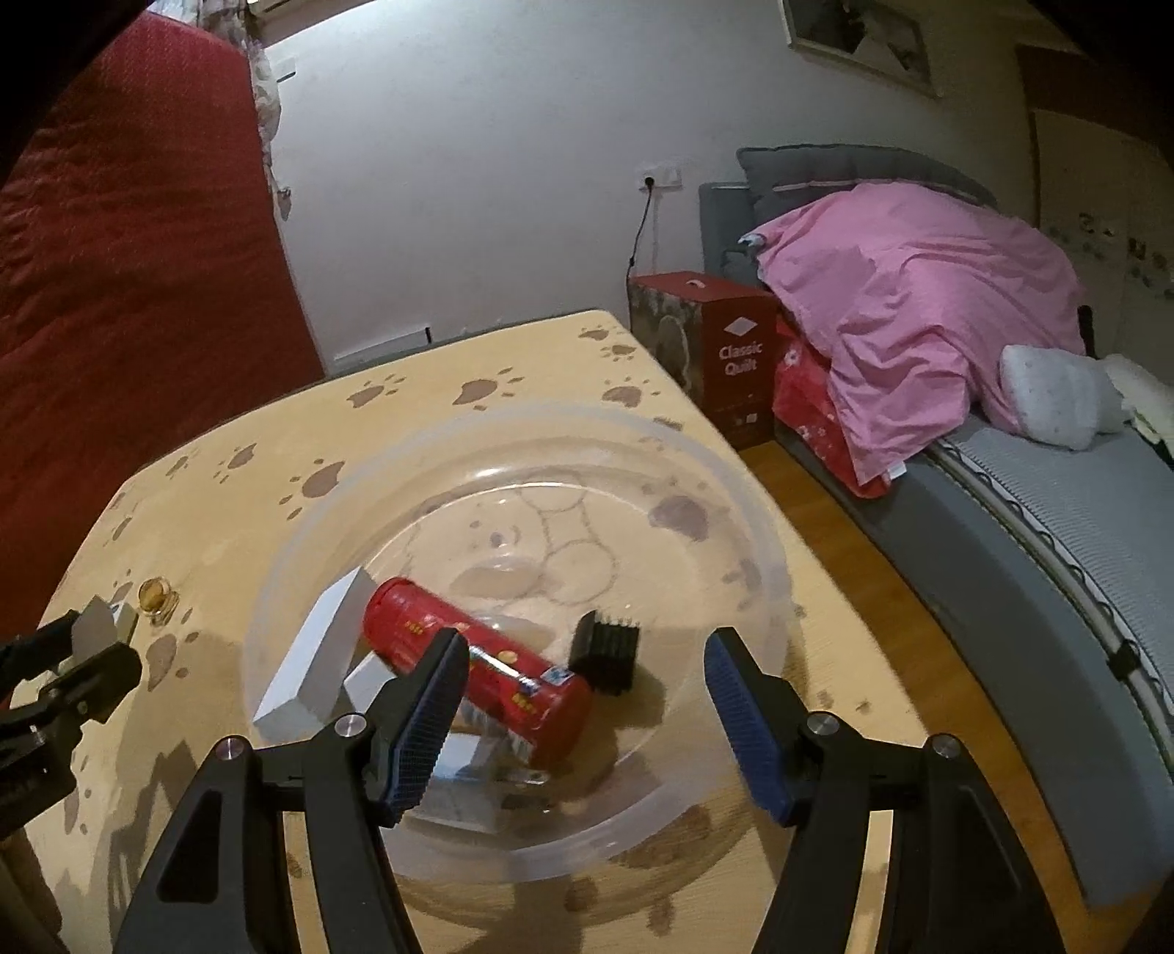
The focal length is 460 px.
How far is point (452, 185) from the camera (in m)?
1.201
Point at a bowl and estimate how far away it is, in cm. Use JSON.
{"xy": [756, 529], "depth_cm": 16.3}
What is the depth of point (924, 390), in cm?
76.0
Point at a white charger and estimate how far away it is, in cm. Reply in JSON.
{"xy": [459, 759], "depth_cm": 11.5}
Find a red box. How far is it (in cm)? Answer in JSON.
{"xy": [726, 352], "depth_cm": 121.9}
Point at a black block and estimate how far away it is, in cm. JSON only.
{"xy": [604, 649], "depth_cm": 13.9}
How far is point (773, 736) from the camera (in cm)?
6.9
